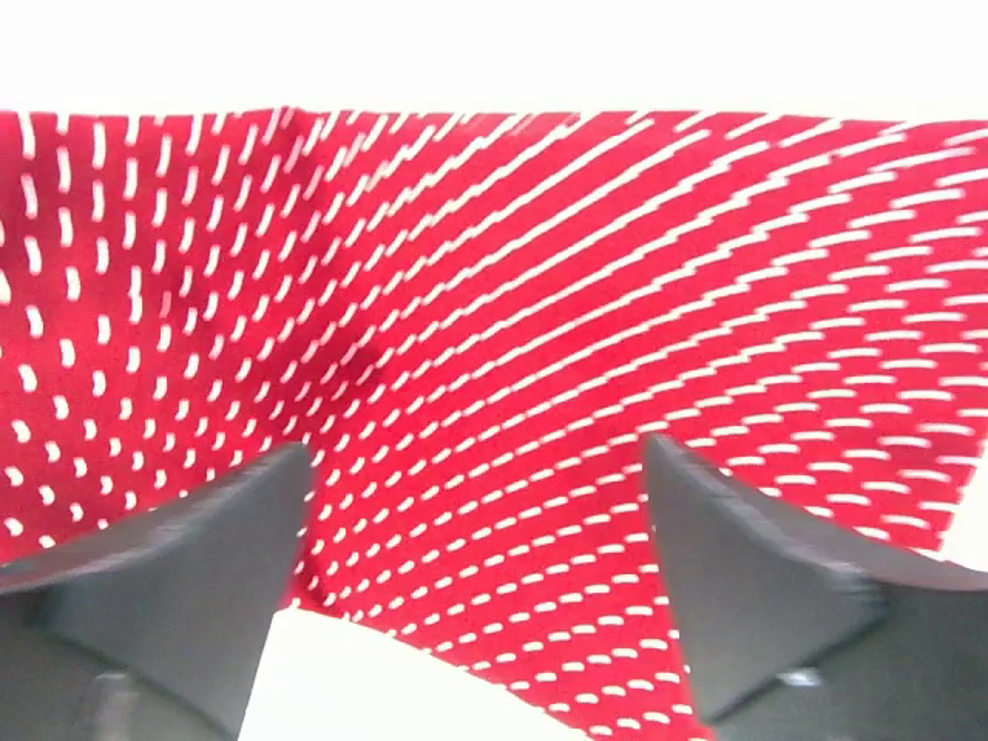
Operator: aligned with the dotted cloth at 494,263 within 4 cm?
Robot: yes
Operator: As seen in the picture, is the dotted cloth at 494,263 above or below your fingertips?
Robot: above
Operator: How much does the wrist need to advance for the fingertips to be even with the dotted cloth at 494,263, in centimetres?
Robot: 10.0 cm
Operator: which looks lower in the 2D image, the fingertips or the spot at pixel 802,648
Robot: the spot at pixel 802,648
